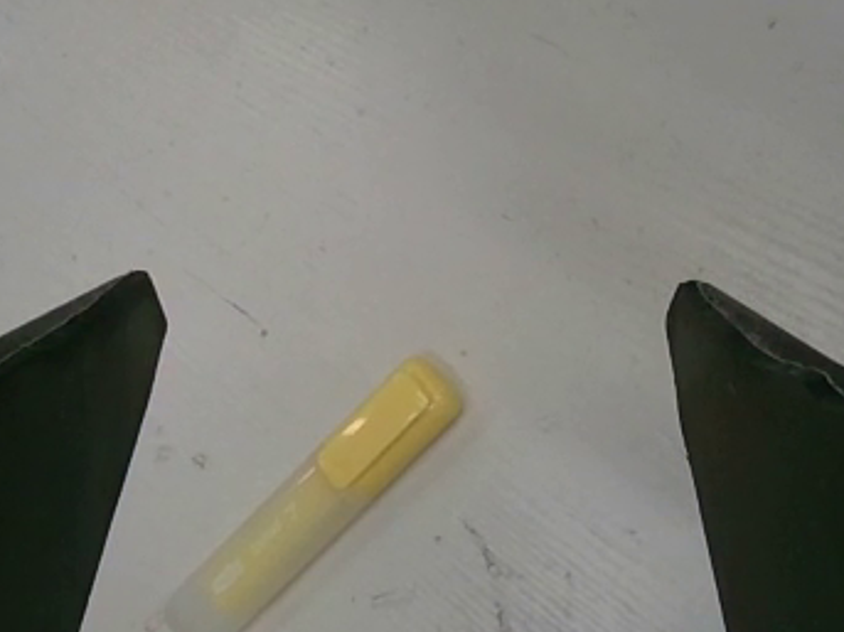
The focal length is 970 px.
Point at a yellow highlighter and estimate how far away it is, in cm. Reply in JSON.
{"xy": [316, 500], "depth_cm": 29.7}
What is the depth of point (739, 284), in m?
0.283
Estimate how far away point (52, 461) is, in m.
0.113
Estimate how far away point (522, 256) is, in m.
0.307
